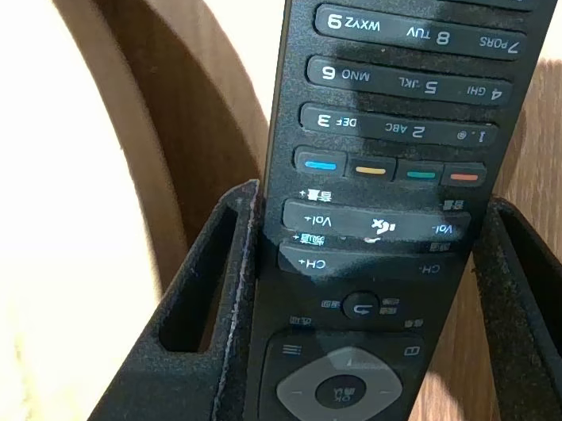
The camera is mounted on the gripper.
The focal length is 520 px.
Between point <527, 15> and point <145, 14>, which is further from where the shot was taken?
a: point <145, 14>
b: point <527, 15>
=> a
Ranking point <44, 303> and point <324, 89> by distance from the camera, which comes out farther?
a: point <324, 89>
b: point <44, 303>
=> b
In terms of depth, which comes first from the camera: point <343, 376> or point <76, 63>?
a: point <76, 63>
b: point <343, 376>
=> b
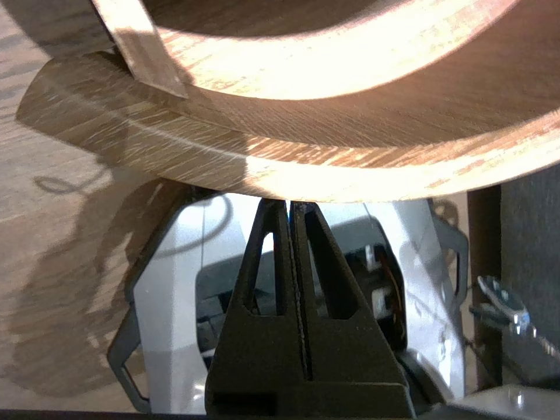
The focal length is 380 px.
Between point <226, 274> and point <87, 326>, which is further from where the shot was taken?
a: point <87, 326>
b: point <226, 274>
=> a
Ranking point <0, 349> and point <501, 317> by distance from the camera, which comes out farther?
a: point <0, 349>
b: point <501, 317>
=> a
In terms of depth, which comes first from the camera: point <63, 18> or point <192, 229>?
a: point <63, 18>
b: point <192, 229>
=> b
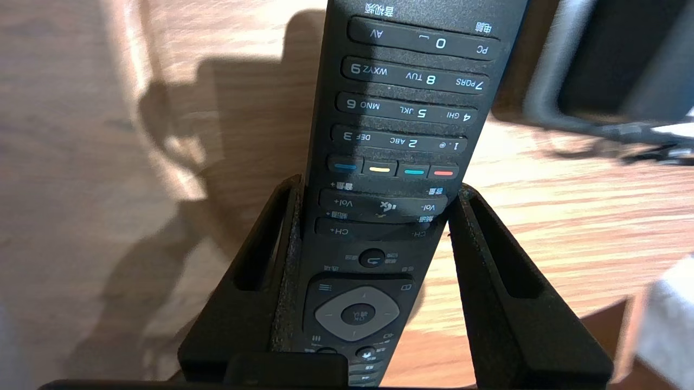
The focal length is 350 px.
Between point <313, 300> and point <647, 212>, which is further from where the shot was taken?
a: point <313, 300>
b: point <647, 212>
=> b
Ranking point <263, 140> and point <556, 148> by distance from the camera, which comes out farther?
a: point <263, 140>
b: point <556, 148>
=> b
In terms of depth, which comes first from the camera: point <551, 261> or point <274, 165>?
a: point <274, 165>
b: point <551, 261>
=> a
